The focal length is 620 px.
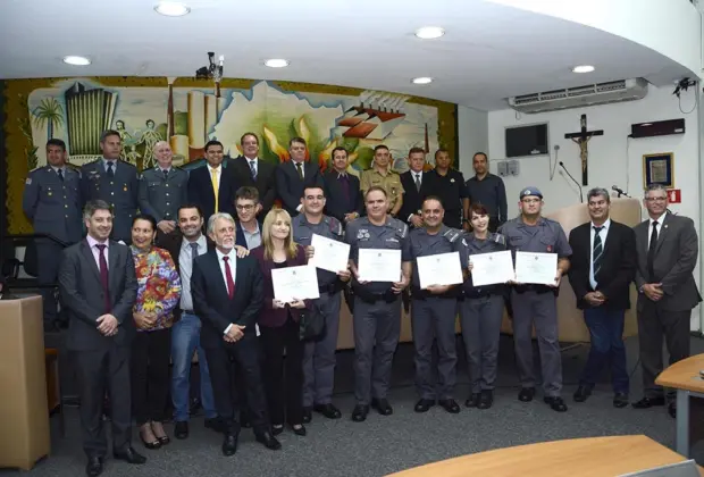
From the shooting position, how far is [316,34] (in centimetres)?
507

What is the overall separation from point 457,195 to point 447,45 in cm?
198

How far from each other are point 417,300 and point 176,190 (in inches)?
96.7

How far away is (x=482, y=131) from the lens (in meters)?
9.02

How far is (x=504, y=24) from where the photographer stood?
4805 mm

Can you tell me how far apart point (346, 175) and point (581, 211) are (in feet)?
7.36

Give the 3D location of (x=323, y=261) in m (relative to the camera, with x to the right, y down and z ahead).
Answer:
(-0.19, 0.16, 4.17)

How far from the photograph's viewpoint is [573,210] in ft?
18.5

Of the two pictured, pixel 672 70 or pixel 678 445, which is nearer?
pixel 678 445

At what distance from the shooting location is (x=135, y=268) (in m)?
3.75

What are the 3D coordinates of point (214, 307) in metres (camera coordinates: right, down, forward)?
(-0.83, 0.41, 3.71)

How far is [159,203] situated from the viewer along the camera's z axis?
216 inches

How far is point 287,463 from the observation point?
3566 mm

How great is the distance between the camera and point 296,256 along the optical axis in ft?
12.9

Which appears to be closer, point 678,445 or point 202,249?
point 678,445

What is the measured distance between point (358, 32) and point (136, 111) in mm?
2963

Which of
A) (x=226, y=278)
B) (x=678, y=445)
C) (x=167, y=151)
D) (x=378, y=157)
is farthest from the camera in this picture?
(x=378, y=157)

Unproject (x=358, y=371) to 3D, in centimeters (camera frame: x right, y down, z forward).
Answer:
(4, 95, 439)

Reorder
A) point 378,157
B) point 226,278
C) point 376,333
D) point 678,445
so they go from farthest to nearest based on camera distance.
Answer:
point 378,157
point 376,333
point 226,278
point 678,445

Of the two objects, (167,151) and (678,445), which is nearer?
(678,445)

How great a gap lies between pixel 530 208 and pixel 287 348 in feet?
6.68

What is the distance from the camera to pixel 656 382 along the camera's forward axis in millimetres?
2914

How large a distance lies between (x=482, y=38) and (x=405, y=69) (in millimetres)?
1308
